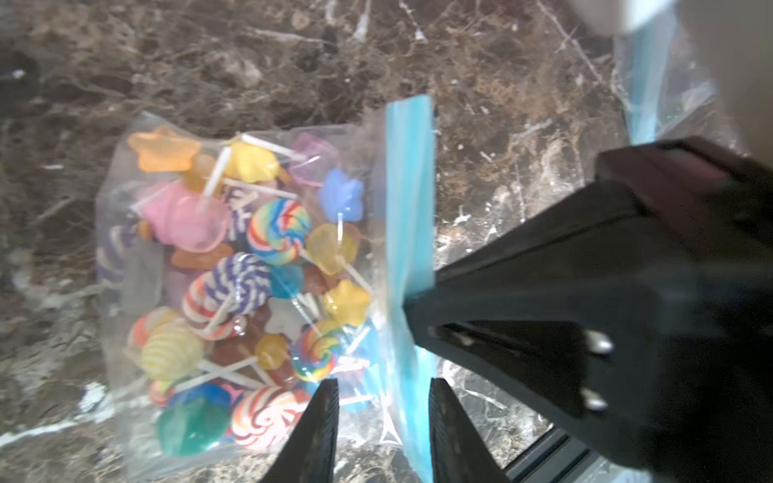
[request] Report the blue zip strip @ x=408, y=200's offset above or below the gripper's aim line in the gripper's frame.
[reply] Up 2.3 in
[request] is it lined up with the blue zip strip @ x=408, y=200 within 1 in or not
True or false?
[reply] False
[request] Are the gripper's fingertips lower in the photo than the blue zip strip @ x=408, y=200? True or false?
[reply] True
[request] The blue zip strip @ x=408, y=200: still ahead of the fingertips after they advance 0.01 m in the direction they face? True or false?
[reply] True
